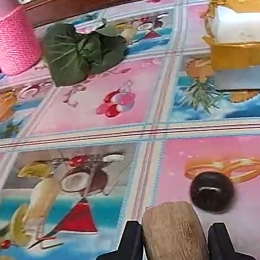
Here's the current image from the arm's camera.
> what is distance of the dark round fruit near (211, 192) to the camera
16.4 centimetres.
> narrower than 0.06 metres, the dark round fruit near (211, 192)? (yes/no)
Yes.
